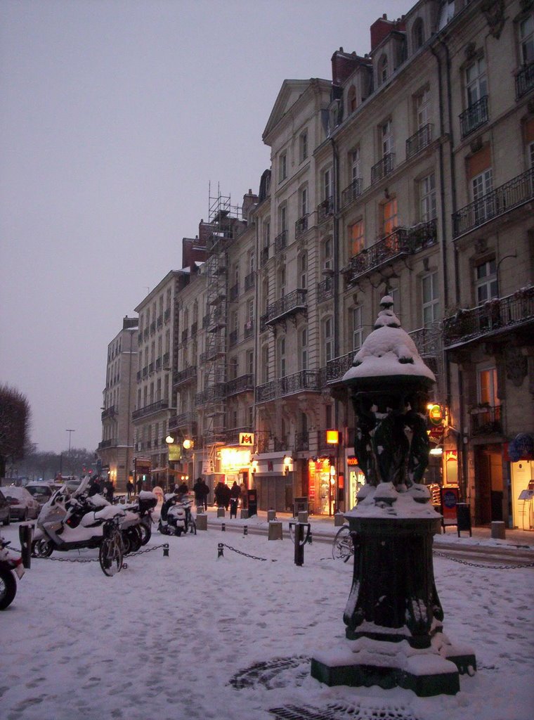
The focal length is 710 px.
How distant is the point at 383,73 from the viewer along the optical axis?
30.4 metres

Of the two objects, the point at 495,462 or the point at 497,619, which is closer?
the point at 497,619

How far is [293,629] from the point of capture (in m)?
7.59

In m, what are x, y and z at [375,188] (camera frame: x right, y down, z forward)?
(4.54, -7.15, 29.78)

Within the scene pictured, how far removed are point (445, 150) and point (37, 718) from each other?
79.3ft

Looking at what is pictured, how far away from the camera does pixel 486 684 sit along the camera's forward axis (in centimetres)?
558

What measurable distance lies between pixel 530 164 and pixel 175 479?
41.4 m

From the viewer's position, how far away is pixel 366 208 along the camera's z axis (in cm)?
3064

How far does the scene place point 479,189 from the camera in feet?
78.6

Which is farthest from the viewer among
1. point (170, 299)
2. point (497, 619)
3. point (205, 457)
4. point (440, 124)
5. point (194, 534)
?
point (170, 299)

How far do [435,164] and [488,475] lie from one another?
36.8 feet

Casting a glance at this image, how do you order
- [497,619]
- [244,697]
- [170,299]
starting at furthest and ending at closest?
[170,299] → [497,619] → [244,697]

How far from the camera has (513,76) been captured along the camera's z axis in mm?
22250

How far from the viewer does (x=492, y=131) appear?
23016 mm

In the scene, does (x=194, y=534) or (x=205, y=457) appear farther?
(x=205, y=457)

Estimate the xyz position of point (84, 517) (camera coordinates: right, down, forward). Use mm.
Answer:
(-3668, 3159, 14336)

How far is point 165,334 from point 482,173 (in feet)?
146

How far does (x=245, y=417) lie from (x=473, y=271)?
2246cm

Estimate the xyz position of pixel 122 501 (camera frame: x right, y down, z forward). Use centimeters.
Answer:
(-587, 575, 2895)

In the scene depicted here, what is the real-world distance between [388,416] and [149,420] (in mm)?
63533

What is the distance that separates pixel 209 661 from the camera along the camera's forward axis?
6379mm

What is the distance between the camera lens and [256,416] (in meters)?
40.3

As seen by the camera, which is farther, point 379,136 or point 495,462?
point 379,136
